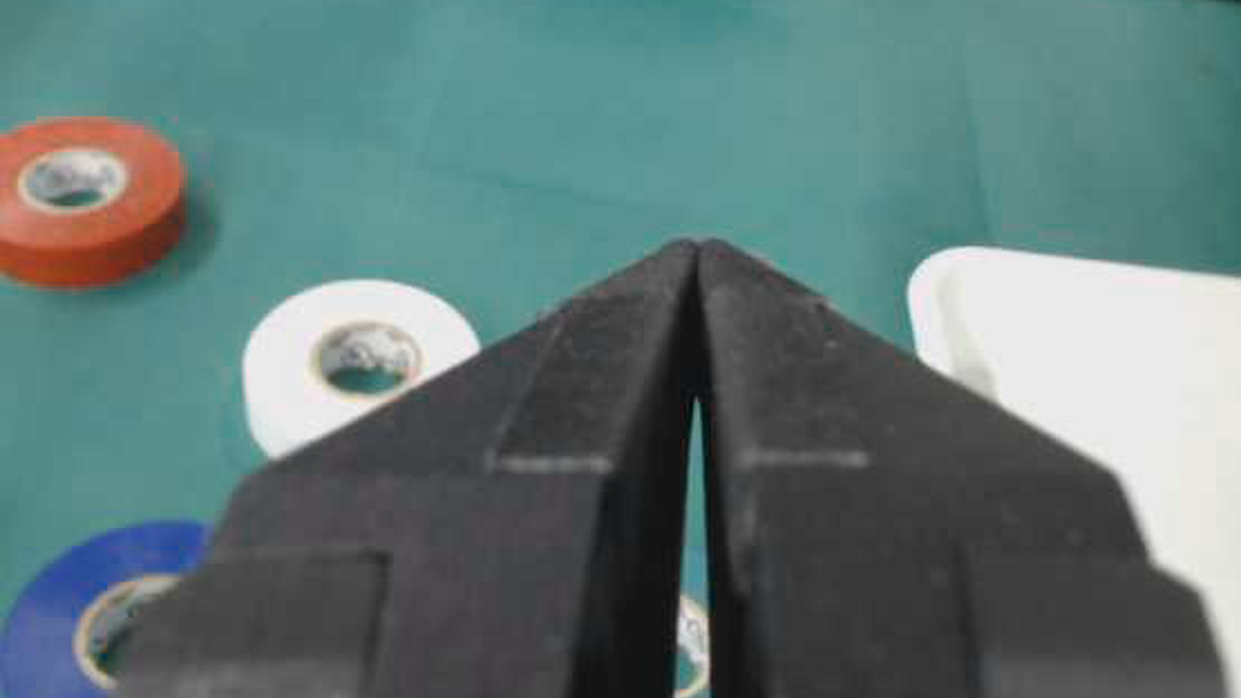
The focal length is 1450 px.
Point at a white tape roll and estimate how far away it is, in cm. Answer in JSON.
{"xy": [349, 345], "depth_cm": 47.2}
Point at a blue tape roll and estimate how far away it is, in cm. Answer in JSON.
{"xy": [41, 681], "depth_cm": 36.5}
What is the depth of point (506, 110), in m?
0.60
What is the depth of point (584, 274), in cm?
53.8
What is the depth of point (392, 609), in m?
0.08
